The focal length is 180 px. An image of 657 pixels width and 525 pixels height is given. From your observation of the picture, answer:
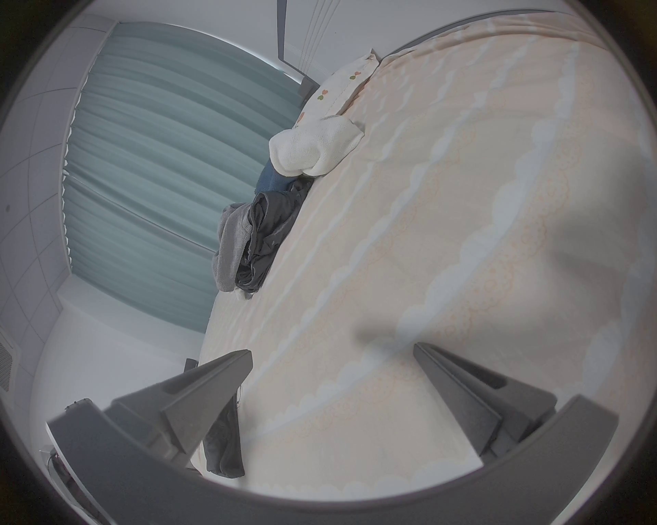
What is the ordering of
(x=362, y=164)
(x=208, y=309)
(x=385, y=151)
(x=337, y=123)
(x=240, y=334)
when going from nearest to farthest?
(x=385, y=151) → (x=362, y=164) → (x=337, y=123) → (x=240, y=334) → (x=208, y=309)

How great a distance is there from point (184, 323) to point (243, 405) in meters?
2.854

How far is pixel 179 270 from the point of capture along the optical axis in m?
1.653

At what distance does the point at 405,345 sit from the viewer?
0.091 meters

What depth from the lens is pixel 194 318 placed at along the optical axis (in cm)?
211.5

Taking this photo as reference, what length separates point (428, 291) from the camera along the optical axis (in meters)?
0.092

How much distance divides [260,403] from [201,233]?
181.9 centimetres

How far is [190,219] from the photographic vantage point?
139.6 cm

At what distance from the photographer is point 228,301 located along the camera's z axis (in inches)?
27.56

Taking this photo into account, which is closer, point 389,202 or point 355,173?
point 389,202

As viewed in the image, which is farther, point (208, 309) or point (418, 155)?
point (208, 309)

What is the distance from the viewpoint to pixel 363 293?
132 mm

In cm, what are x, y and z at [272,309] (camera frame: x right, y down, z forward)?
(-8.7, 7.3, 26.7)

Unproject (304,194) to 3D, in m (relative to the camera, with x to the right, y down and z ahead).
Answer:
(-0.050, -0.146, 0.362)

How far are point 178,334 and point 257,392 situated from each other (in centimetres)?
296.6

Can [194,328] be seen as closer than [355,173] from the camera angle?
No

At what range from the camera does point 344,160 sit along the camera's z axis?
27.4 centimetres

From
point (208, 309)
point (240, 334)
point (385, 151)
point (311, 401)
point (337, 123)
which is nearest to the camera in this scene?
point (311, 401)

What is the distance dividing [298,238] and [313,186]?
137mm

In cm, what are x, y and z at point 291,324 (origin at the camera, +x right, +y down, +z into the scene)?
(-4.3, 7.3, 20.2)

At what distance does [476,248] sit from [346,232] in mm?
123

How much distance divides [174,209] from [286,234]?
169.8 centimetres

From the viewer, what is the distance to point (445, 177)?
106 mm
